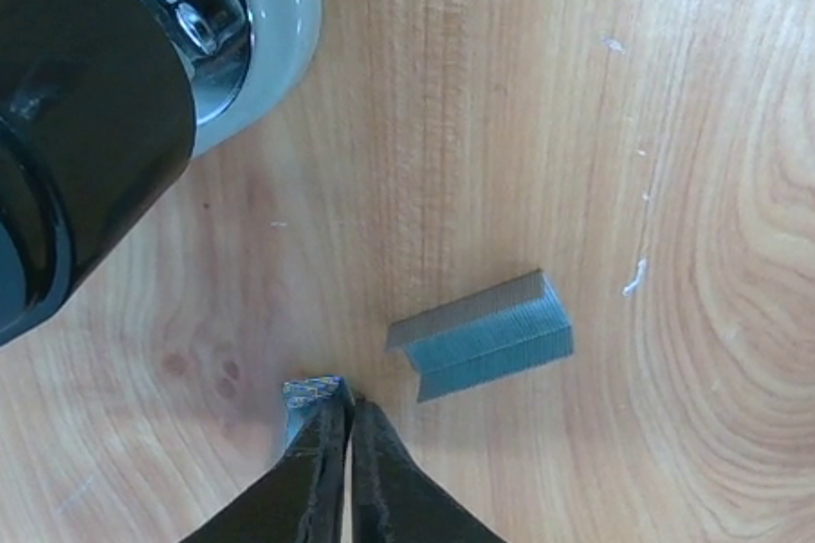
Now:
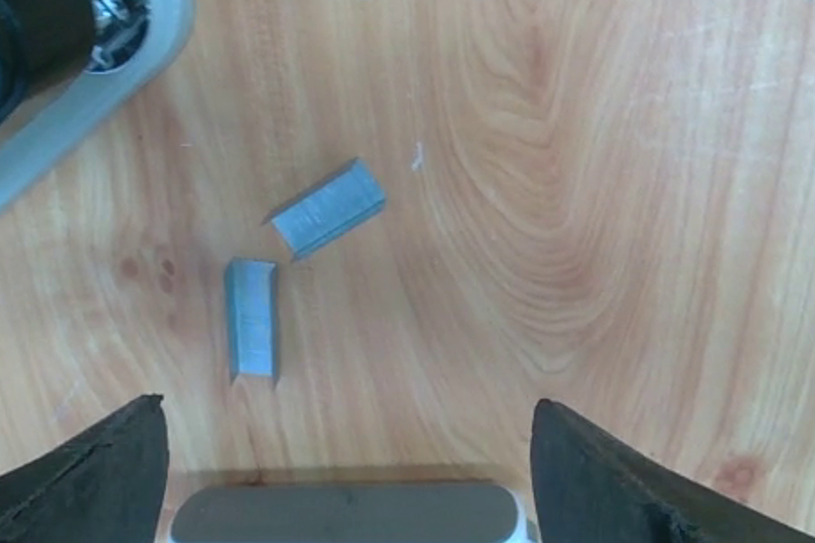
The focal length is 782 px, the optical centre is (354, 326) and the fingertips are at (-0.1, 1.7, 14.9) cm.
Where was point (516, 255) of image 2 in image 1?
[740, 410]
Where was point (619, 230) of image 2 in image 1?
out of view
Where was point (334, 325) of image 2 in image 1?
[457, 457]
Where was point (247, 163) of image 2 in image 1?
[370, 257]
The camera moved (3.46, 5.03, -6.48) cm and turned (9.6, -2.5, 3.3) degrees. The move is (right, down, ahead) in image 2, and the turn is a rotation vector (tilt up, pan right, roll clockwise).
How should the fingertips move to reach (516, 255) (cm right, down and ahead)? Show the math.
In image 1: (740, 410)
Lens distortion: small
Corrected for the turn = (740, 410) rotated by (-9.6, 2.5, -3.3) degrees = (805, 525)
Parallax in x = 805 - 516 = 289 px
Pixels from centre = 805 - 354 = 451 px
Depth = (focal length * move right - pixels from centre * move ahead) / parallax = (782 * 3.46 - 451 * (-6.48)) / 289 = (2705.72 - (-2922.48)) / 289 = 5628.2 / 289 = 19.5 cm
Right of the camera = (x - centre x) * depth / focal length = (516 - 354) * 19.5 / 782 = 4.0 cm
Down from the camera = (y - centre y) * depth / focal length = (255 - 326) * 19.5 / 782 = -1.8 cm
Offset = (right, down, depth) - fingertips = (4.0, -1.8, 19.5) - (-0.1, 1.7, 14.9) = (4.1, -3.5, 4.6) cm
Between the fingers? no
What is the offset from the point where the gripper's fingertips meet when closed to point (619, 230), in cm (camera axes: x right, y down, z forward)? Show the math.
In image 1: out of view, so can't triangulate
Depth by eye ≈ 18.6 cm
Right of the camera = (x - centre x) * depth / focal length = (619 - 354) * 18.6 / 782 = 6.3 cm
Down from the camera = (y - centre y) * depth / focal length = (230 - 326) * 18.6 / 782 = -2.3 cm
Offset = (right, down, depth) - fingertips = (6.3, -2.3, 18.6) - (-0.1, 1.7, 14.9) = (6.4, -4.0, 3.7) cm
Between the fingers? no
